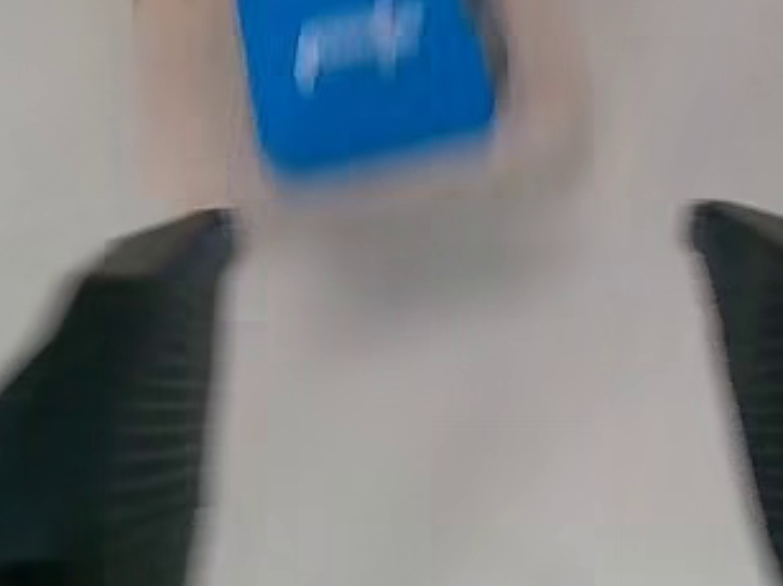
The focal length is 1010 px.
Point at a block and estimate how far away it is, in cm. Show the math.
Location: (365, 54)
Endpoints: (247, 77), (478, 26)
Size in pixels = √((478 - 247)² + (77 - 26)²) = 237 px
Actual size ≈ 2.9 cm
Distance from the camera = focal length · actual size / size in pixels = 1010 · 2.9 / 237 = 12.4 cm
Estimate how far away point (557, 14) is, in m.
0.152
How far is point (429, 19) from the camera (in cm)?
12.2
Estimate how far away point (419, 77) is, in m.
0.121
